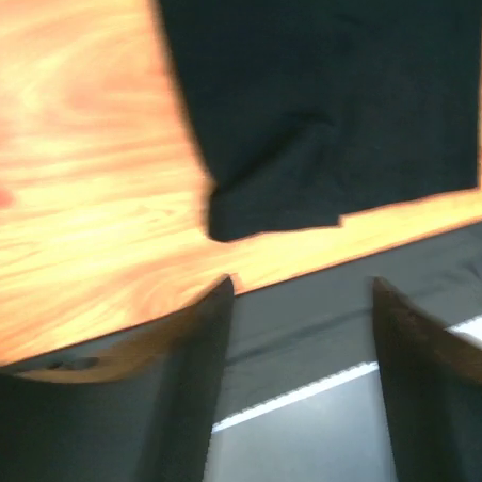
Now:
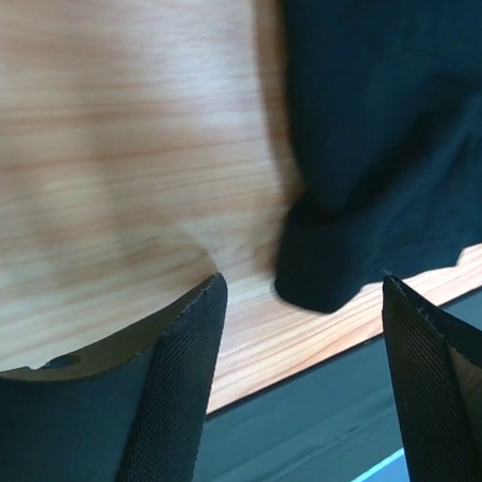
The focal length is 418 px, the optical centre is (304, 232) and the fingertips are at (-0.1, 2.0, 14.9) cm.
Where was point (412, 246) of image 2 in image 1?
[293, 211]
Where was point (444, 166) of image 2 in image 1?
[304, 165]
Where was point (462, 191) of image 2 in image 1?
[328, 178]
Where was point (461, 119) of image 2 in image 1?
[309, 137]
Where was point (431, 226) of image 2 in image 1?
[306, 200]
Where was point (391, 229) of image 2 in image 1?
[271, 201]
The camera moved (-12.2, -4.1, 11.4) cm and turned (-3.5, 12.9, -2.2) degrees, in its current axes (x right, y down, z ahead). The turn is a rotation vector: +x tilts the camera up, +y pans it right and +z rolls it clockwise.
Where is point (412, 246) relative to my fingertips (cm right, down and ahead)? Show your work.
Match in image 1: (293, 211)
Lens distortion: small
Without the rotation = (293, 211) rotated by (3.5, -12.9, 2.2) degrees = (198, 182)
Disparity in x = 198 - 412 = -214 px
Pixels from centre = 198 - 304 = -106 px
Depth = (focal length * move right - pixels from centre * move ahead) / disparity = (418 * (-12.2) - (-106) * 11.4) / (-214) = (-5099.6 - (-1208.4)) / (-214) = -3891.2 / (-214) = 18.2 cm
Right of the camera = (x - centre x) * depth / focal length = (412 - 304) * 18.2 / 418 = 4.7 cm
Down from the camera = (y - centre y) * depth / focal length = (246 - 232) * 18.2 / 418 = 0.6 cm
From the fingertips = (right, down, depth) - fingertips = (4.7, 0.6, 18.2) - (-0.1, 2.0, 14.9) = (4.8, -1.4, 3.3) cm
Between the fingers? no
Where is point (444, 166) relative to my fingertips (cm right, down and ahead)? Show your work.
Match in image 1: (304, 165)
Lens distortion: small
Without the rotation = (304, 165) rotated by (3.5, -12.9, 2.2) degrees = (211, 135)
Disparity in x = 211 - 444 = -233 px
Pixels from centre = 211 - 304 = -93 px
Depth = (focal length * move right - pixels from centre * move ahead) / disparity = (418 * (-12.2) - (-93) * 11.4) / (-233) = (-5099.6 - (-1060.2)) / (-233) = -4039.4 / (-233) = 17.3 cm
Right of the camera = (x - centre x) * depth / focal length = (444 - 304) * 17.3 / 418 = 5.8 cm
Down from the camera = (y - centre y) * depth / focal length = (166 - 232) * 17.3 / 418 = -2.7 cm
From the fingertips = (right, down, depth) - fingertips = (5.8, -2.7, 17.3) - (-0.1, 2.0, 14.9) = (5.9, -4.7, 2.4) cm
Between the fingers? no
